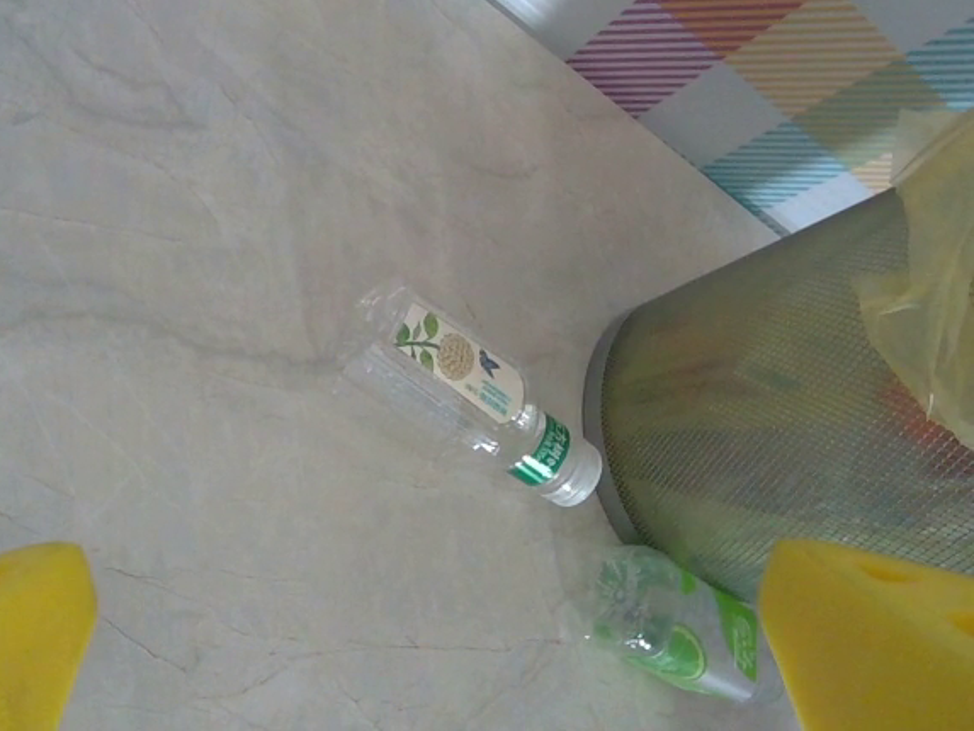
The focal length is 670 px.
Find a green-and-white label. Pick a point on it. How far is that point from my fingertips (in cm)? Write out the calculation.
Where the fingertips would meet: pixel (426, 577), depth ≈ 9.3 cm
Green-and-white label: pixel (537, 468), depth ≈ 35.9 cm
Forward = object depth − fingertip depth = 35.9 − 9.3 = 26.6 cm
Right of the fingertips ≈ 6.2 cm
Down from the fingertips ≈ 4.2 cm
Straight-line distance = √(forward² + right² + down²) = √(26.6² + 6.2² + 4.2²) = 27.6 cm
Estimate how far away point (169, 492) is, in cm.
29.8
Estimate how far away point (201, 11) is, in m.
0.38
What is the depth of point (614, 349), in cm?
44.6
